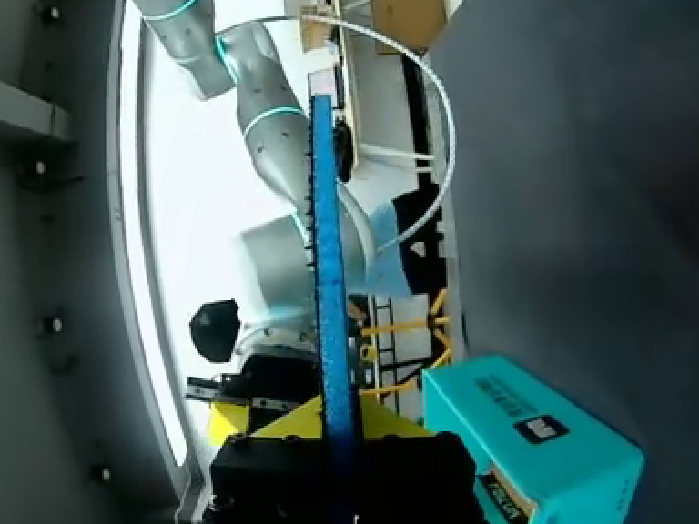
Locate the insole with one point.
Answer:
[326, 333]

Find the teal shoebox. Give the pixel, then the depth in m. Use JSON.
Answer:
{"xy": [539, 470], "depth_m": 0.325}

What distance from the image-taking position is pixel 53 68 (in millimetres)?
2297

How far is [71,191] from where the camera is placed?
100.69 inches

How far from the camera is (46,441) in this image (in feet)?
6.67

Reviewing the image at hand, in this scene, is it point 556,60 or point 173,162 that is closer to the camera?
point 556,60

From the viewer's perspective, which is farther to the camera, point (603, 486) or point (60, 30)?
point (60, 30)

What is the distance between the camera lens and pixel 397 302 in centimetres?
332.9

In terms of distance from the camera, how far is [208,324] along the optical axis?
6.970ft

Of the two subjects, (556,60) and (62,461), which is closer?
(556,60)

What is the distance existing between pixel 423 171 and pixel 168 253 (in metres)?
2.29

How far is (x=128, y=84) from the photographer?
2.54 metres

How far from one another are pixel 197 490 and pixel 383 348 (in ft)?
8.12

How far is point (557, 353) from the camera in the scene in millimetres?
484

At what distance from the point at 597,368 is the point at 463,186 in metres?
0.49

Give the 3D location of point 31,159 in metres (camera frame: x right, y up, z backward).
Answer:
(-2.573, 0.813, -2.243)

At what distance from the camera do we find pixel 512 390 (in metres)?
0.53

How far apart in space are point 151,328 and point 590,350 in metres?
3.12

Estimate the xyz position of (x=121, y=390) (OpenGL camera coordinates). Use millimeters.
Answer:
(-2036, -1166, -2874)
